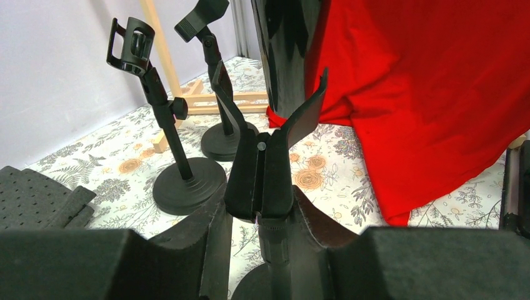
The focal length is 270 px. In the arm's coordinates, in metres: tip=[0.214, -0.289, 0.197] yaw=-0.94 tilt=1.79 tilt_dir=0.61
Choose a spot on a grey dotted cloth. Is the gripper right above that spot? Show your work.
Grey dotted cloth: at (41, 205)
Going straight down, the gripper lands at: (262, 186)
Error right in the image ≈ -0.347 m
Error up in the image ≈ 0.157 m (measured in the arm's xy plane; from this camera angle, the point appears below the landing spot)
Image right, in the arm's axes = (cos(yaw), sin(yaw)) = (cos(-0.94), sin(-0.94)) = (0.590, -0.808)
Image up, in the arm's axes = (-sin(yaw), cos(yaw)) = (0.808, 0.590)
Move = error right × image right + error up × image up = -0.347 × (0.590, -0.808) + 0.157 × (0.808, 0.590) = (-0.078, 0.373) m
Target = tip + move = (0.214, -0.289) + (-0.078, 0.373) = (0.136, 0.084) m
Length of the move = √((-0.078)² + 0.373²) = 0.381 m
Lined up (within 0.02 m)? 0.381 ≥ 0.02, so no
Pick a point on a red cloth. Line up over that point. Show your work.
Red cloth: at (425, 59)
Going straight down, the gripper lands at: (262, 186)
Error right in the image ≈ 0.270 m
Error up in the image ≈ 0.353 m
Image right, in the arm's axes = (cos(yaw), sin(yaw)) = (cos(-0.94), sin(-0.94)) = (0.590, -0.808)
Image up, in the arm's axes = (-sin(yaw), cos(yaw)) = (0.808, 0.590)
Move = error right × image right + error up × image up = 0.270 × (0.590, -0.808) + 0.353 × (0.808, 0.590) = (0.445, -0.010) m
Target = tip + move = (0.214, -0.289) + (0.445, -0.010) = (0.659, -0.299) m
Length of the move = √(0.445² + (-0.010)²) = 0.445 m
Lined up already (within 0.02 m)? 0.445 ≥ 0.02, so no
